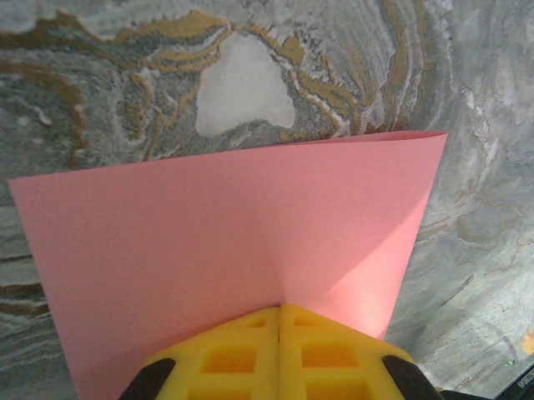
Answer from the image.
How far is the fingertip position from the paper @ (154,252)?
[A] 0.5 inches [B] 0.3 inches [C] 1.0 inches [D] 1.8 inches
D
